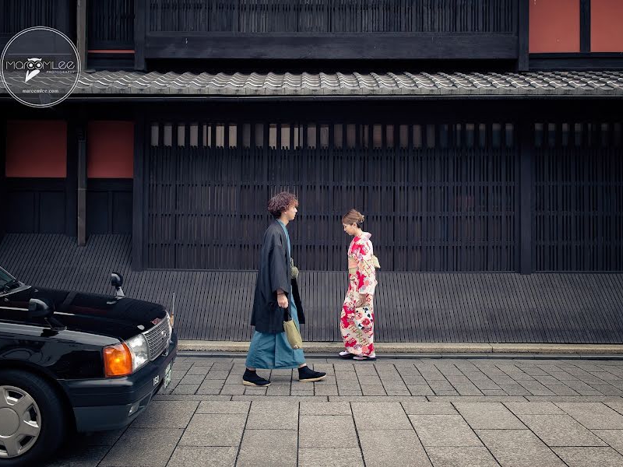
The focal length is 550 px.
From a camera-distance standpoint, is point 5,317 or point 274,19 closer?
point 5,317

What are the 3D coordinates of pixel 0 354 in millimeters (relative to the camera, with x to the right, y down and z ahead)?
(-2194, 854, 3925)

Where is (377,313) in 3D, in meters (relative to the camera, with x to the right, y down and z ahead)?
(1.00, 1.21, 8.34)

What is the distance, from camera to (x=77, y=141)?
9.36 m

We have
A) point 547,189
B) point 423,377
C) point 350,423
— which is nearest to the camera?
point 350,423

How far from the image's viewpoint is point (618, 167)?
8.67m

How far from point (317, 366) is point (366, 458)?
2.87 metres

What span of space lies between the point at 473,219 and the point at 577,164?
1860 millimetres

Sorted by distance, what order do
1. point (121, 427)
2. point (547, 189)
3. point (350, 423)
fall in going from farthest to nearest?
point (547, 189) > point (350, 423) > point (121, 427)

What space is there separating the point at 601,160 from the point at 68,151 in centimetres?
874

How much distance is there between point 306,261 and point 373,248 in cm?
109

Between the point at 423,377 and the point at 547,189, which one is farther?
the point at 547,189

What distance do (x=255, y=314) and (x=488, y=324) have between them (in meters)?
3.93

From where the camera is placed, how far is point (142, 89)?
25.2ft

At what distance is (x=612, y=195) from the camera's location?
8646 millimetres

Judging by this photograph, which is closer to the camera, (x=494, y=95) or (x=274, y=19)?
(x=494, y=95)

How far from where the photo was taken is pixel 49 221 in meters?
9.38

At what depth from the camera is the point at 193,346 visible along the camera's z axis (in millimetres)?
7824

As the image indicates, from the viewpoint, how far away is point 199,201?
29.1 ft

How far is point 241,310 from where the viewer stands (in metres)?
8.42

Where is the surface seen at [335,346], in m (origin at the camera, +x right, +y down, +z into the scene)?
(0.34, 1.61, 7.82)

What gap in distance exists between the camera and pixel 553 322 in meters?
8.22

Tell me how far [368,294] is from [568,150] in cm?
421
